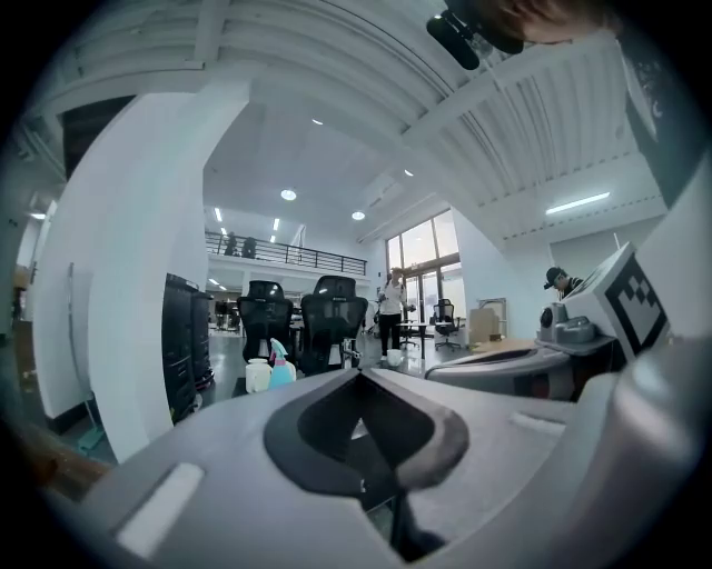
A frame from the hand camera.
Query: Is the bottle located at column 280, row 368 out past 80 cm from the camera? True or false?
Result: False.
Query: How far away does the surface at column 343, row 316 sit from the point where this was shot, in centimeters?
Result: 124.3
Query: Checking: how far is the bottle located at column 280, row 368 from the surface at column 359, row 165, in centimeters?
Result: 511.7
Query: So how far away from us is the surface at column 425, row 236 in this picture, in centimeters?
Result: 572.8
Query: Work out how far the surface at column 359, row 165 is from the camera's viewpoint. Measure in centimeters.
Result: 408.7
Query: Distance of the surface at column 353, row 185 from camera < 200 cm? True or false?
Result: False.
